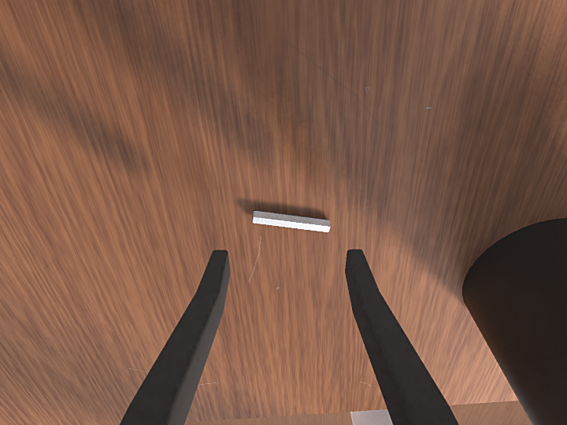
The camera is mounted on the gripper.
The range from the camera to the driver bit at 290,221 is 15.1 centimeters.
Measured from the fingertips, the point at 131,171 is 6.7 centimeters away.
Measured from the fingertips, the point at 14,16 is 11.2 centimeters away.
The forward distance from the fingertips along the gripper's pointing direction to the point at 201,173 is 2.3 centimeters.
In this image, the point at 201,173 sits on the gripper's left.
